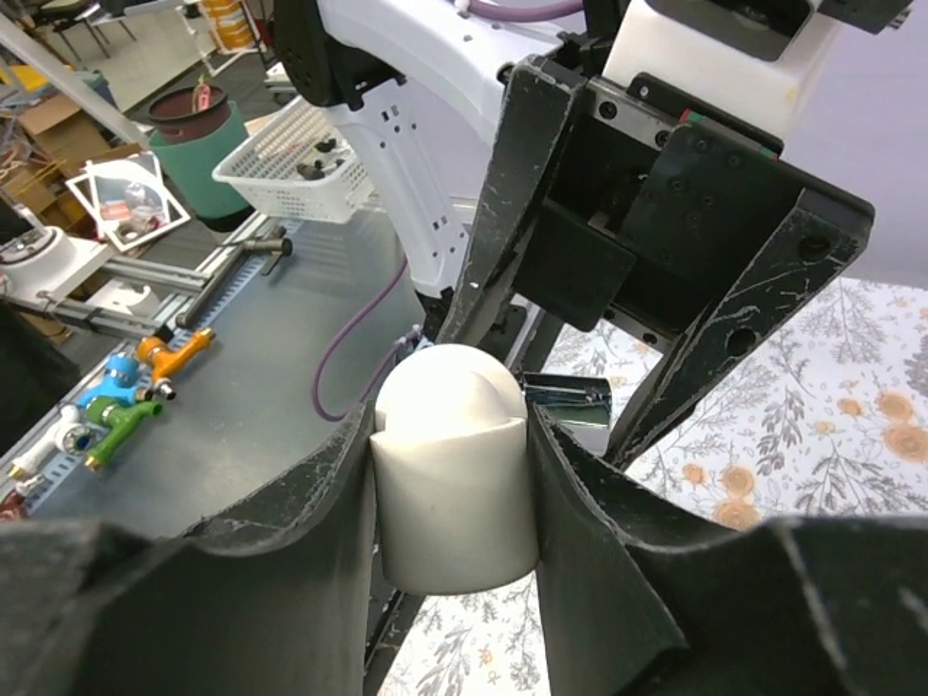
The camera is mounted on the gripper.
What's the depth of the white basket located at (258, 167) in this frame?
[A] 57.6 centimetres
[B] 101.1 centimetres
B

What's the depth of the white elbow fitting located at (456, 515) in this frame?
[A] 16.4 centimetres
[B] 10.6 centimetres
B

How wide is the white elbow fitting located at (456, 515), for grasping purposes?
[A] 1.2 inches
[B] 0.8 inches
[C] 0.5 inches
A

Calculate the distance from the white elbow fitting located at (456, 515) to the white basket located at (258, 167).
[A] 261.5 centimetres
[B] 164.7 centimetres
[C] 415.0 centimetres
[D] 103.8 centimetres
D

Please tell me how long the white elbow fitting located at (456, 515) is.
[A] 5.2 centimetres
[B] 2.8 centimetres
A

